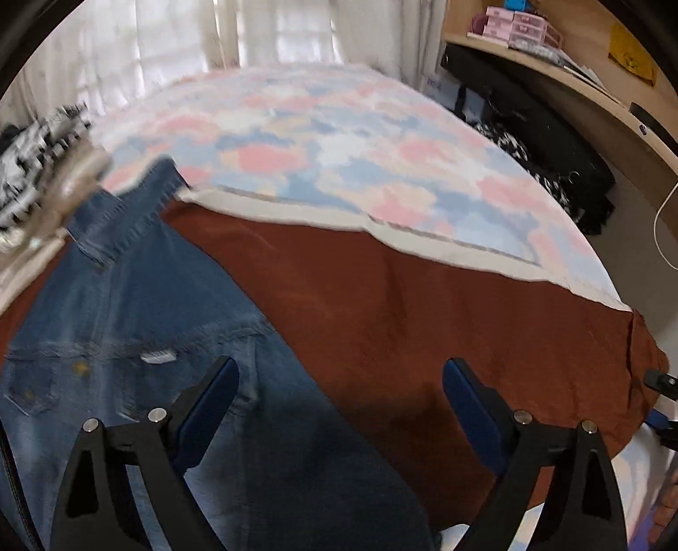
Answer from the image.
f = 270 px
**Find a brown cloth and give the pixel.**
(x=405, y=304)

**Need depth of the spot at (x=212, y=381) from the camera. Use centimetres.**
~8.8 cm

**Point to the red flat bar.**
not visible

